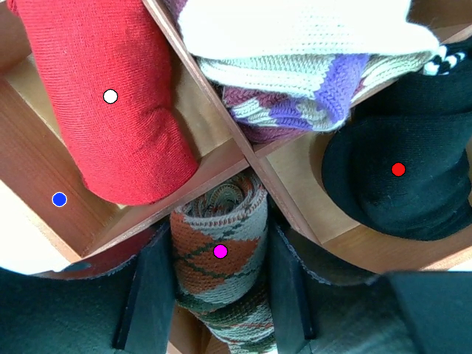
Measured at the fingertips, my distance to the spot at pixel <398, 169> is 0.08 metres.
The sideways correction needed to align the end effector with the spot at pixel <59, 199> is 0.07 metres left.
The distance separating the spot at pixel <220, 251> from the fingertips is 0.05 metres.
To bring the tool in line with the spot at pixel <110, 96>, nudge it left.
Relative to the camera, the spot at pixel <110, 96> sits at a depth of 0.10 metres.
